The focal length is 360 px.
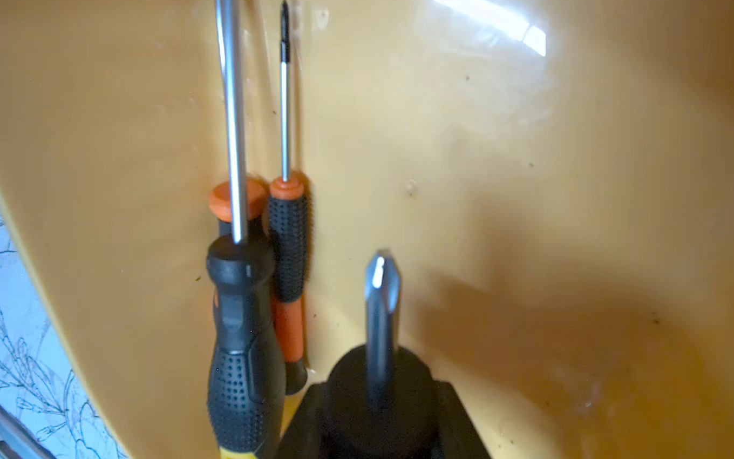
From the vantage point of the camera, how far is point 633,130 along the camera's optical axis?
0.078 metres

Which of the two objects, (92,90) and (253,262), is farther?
(253,262)

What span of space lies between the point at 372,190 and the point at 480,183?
3.2 cm

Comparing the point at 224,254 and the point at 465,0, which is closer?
the point at 465,0

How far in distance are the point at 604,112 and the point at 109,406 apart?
0.164m

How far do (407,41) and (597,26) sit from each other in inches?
1.66

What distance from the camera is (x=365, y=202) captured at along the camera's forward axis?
11.4 cm

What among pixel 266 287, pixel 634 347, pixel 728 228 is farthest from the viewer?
pixel 266 287

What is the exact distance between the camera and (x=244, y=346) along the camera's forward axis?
0.125 metres

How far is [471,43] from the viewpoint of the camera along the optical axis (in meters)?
0.083

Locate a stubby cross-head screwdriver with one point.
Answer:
(381, 305)

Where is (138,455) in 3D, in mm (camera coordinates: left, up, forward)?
(78, -72, 135)

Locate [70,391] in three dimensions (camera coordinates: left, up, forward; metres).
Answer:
(0.167, -0.085, 0.220)

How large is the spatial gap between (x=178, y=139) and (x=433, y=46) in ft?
0.270

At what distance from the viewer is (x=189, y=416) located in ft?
0.482

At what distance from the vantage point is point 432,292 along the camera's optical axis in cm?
11.8

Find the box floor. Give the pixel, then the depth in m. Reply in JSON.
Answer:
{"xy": [599, 161], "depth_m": 0.082}

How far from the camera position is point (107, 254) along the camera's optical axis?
4.26 inches

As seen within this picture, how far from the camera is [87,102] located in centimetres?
8.9
